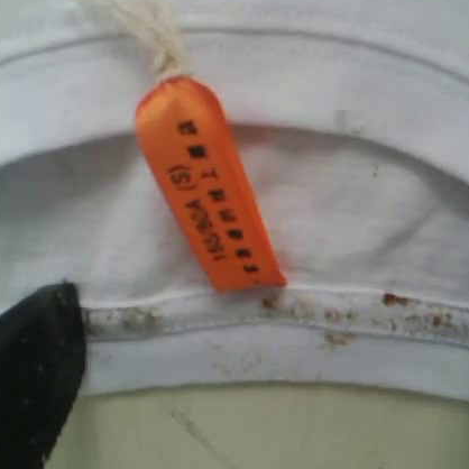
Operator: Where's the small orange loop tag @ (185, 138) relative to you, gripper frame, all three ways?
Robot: 0.7 inches left, 1.8 inches up, 0.5 inches back
